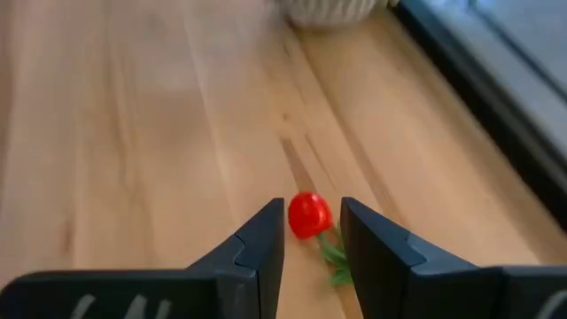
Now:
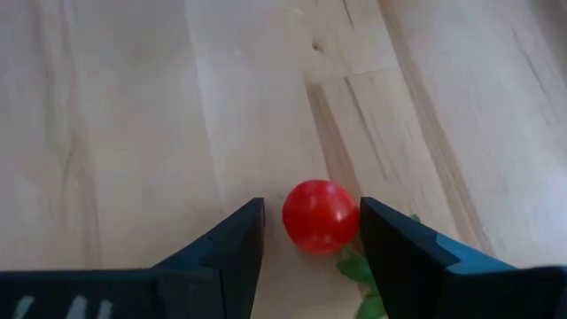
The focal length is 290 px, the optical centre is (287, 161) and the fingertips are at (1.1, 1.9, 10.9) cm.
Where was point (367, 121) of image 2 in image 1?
[321, 160]
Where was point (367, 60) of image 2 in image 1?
[317, 123]
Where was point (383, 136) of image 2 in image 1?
[332, 168]
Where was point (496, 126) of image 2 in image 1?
[404, 156]
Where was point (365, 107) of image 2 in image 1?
[319, 151]
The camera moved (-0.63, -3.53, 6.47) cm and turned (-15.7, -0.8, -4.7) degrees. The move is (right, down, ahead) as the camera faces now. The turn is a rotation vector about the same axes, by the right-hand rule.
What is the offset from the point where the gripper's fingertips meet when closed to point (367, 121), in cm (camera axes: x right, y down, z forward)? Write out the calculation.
Match in image 1: (321, 160)
Lens distortion: small
Without the rotation = (321, 160) rotated by (15.7, 0.8, 4.7) degrees = (330, 82)
Disparity in y = 82 - 121 = -39 px
Pixels from centre = 82 - 161 = -79 px
Depth = (focal length * move down - pixels from centre * move ahead) / disparity = (290 * (-3.53) - (-79) * 6.47) / (-39) = (-1023.7 - (-511.13)) / (-39) = -512.57 / (-39) = 13.1 cm
Right of the camera = (x - centre x) * depth / focal length = (367 - 287) * 13.1 / 290 = 3.6 cm
Down from the camera = (y - centre y) * depth / focal length = (121 - 161) * 13.1 / 290 = -1.8 cm
From the fingertips = (right, down, depth) - fingertips = (3.6, -1.8, 13.1) - (1.1, 1.9, 10.9) = (2.5, -3.7, 2.2) cm
Between the fingers? no
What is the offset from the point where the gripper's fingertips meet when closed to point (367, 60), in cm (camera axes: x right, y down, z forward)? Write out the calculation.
Match in image 1: (317, 123)
Lens distortion: small
Without the rotation = (317, 123) rotated by (15.7, 0.8, 4.7) degrees = (330, 40)
Disparity in x = 330 - 367 = -37 px
Pixels from centre = 330 - 287 = 43 px
Depth = (focal length * move right - pixels from centre * move ahead) / disparity = (290 * (-0.63) - 43 * 6.47) / (-37) = (-182.7 - 278.21) / (-37) = -460.91 / (-37) = 12.5 cm
Right of the camera = (x - centre x) * depth / focal length = (367 - 287) * 12.5 / 290 = 3.4 cm
Down from the camera = (y - centre y) * depth / focal length = (60 - 161) * 12.5 / 290 = -4.4 cm
From the fingertips = (right, down, depth) - fingertips = (3.4, -4.4, 12.5) - (1.1, 1.9, 10.9) = (2.3, -6.3, 1.6) cm
Between the fingers? no
